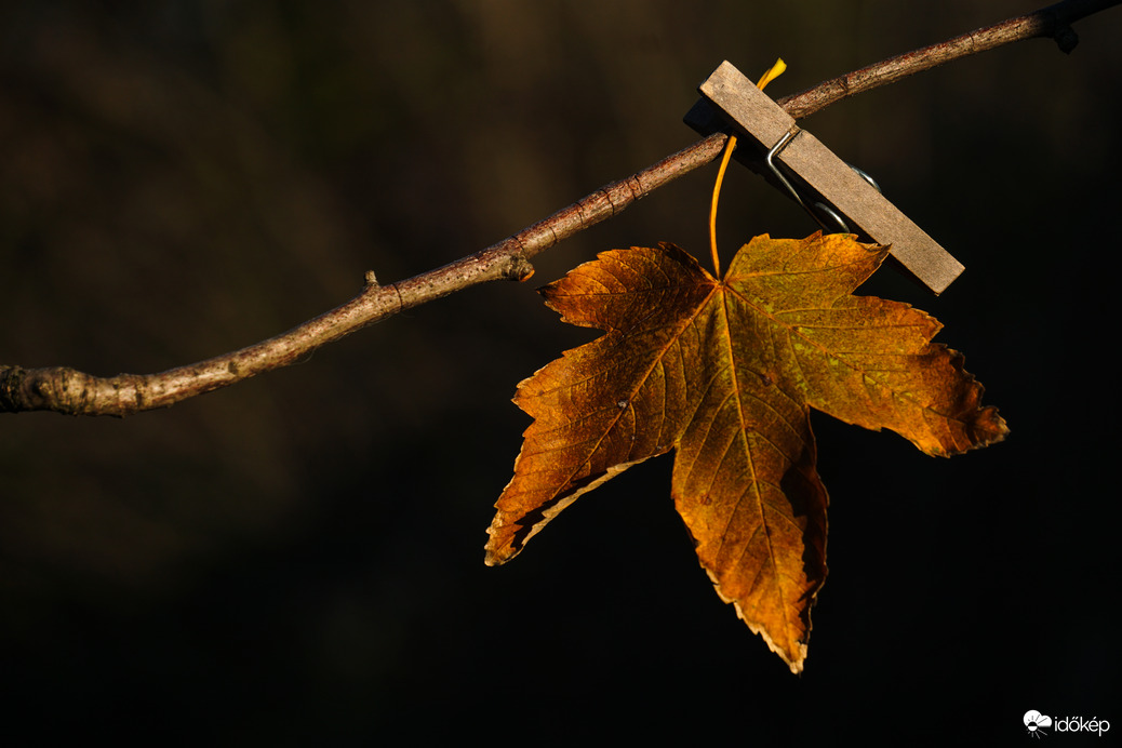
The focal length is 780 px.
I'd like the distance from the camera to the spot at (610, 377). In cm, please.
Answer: Around 17.0 centimeters.
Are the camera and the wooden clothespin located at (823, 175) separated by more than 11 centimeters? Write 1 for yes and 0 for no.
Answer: 1
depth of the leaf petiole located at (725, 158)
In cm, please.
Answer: Roughly 17.5 centimeters.
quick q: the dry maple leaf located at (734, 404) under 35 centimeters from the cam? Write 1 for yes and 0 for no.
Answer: 1
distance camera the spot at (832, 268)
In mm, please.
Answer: Approximately 167 millimeters.
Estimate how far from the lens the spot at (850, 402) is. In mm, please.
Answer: Close to 164 millimeters.
